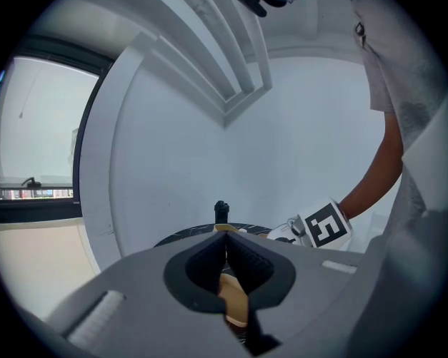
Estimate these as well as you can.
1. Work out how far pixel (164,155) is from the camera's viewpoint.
0.521 m
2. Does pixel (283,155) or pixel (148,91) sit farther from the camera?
pixel (283,155)
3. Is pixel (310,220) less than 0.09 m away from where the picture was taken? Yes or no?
no
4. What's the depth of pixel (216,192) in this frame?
1.003 m
